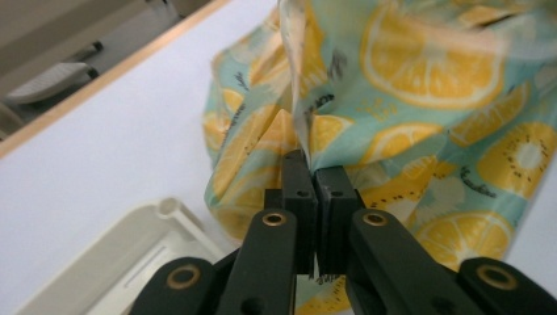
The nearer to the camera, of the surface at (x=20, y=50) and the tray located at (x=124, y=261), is the tray located at (x=124, y=261).
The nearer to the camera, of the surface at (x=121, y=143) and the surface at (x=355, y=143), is the surface at (x=355, y=143).
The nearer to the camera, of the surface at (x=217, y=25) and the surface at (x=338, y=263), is the surface at (x=338, y=263).
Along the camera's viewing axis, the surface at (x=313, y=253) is 81 mm out.
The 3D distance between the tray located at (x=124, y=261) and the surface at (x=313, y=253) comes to 168 mm.
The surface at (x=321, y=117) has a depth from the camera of 99 mm.
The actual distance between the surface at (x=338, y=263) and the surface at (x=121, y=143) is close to 275 mm.
